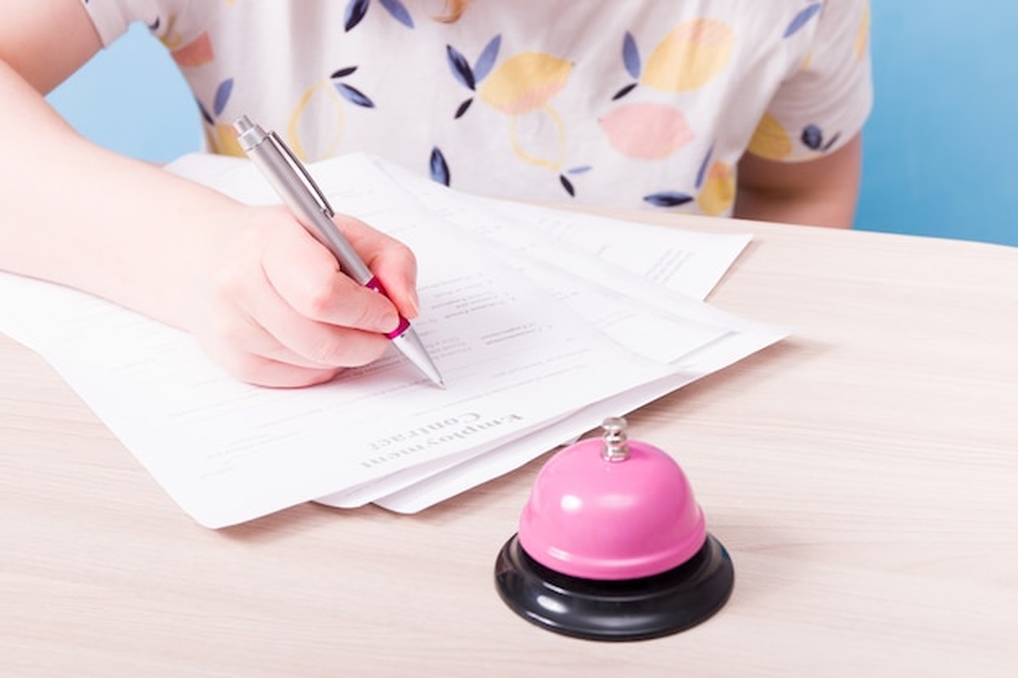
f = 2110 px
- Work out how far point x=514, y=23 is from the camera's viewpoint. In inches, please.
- ~49.2 inches.
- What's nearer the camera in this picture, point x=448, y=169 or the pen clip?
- The pen clip.
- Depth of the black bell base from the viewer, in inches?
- ~27.4 inches.
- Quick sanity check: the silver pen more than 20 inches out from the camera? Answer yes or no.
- Yes.
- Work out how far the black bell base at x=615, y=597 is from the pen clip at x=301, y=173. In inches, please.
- ~11.7 inches.
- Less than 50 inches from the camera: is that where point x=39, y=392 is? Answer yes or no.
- Yes.
